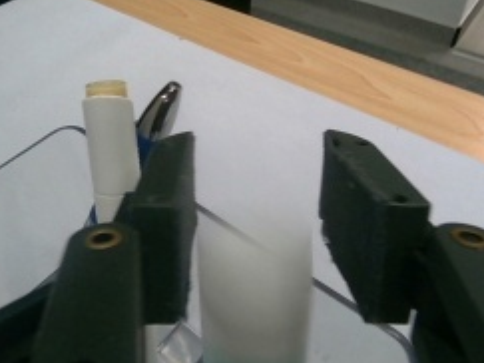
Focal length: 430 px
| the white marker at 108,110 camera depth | 4.2 inches |
